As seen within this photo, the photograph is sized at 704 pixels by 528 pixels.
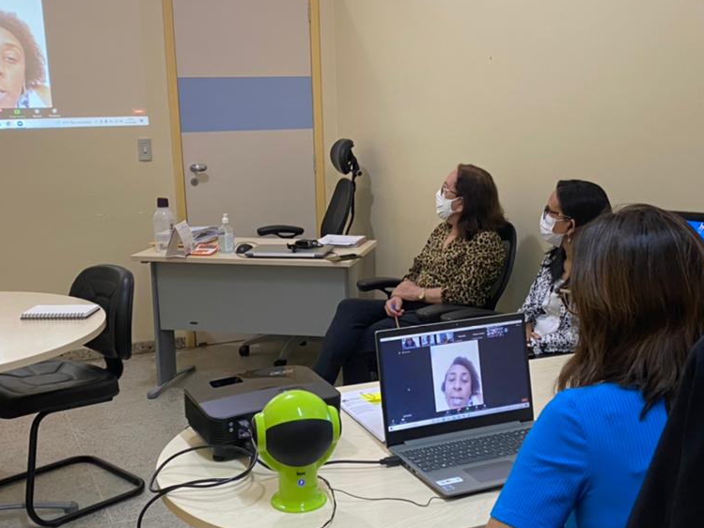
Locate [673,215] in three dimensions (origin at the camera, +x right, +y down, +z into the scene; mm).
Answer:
(512, -76, 1283)

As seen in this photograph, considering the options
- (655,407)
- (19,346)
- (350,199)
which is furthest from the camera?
(350,199)

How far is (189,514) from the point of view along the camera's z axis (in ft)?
4.50

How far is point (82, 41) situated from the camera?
4734mm

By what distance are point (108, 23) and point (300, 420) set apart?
4020 millimetres

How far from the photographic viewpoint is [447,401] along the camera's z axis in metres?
1.65

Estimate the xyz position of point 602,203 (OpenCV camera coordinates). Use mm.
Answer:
(868, -208, 2792)

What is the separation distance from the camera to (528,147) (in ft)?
11.3

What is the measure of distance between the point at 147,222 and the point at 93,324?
2391 mm

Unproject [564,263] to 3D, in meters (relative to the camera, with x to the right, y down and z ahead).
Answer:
(0.76, 0.00, 2.89)

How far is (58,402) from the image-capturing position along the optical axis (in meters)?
2.80

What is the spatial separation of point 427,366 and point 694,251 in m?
0.59

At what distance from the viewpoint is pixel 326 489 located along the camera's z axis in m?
1.46

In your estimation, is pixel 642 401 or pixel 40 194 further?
pixel 40 194

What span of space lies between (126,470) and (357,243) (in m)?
1.65

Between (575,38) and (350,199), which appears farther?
(350,199)

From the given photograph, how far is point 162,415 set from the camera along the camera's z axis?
3944 mm

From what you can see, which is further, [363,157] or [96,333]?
[363,157]

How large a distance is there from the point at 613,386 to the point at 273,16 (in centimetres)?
434

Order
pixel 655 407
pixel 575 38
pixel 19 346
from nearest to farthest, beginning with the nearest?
pixel 655 407 < pixel 19 346 < pixel 575 38

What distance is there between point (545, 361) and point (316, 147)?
3266 mm

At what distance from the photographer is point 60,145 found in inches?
187

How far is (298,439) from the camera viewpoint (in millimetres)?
1317
